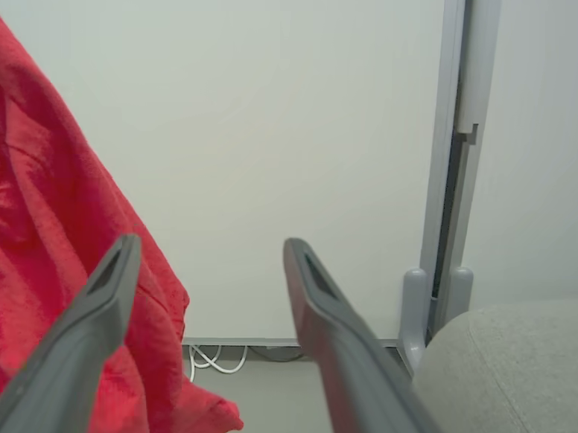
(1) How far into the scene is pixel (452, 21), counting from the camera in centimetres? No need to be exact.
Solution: 59
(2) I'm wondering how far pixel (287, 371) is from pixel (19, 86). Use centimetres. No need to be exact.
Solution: 79
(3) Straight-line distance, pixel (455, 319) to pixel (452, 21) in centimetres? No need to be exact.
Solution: 43
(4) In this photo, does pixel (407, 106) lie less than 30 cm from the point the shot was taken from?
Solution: No
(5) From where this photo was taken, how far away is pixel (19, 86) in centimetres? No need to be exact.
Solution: 11
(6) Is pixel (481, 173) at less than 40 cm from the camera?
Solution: No
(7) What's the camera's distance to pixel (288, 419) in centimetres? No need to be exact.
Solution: 69
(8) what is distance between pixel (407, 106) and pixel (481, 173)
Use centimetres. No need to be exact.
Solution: 18
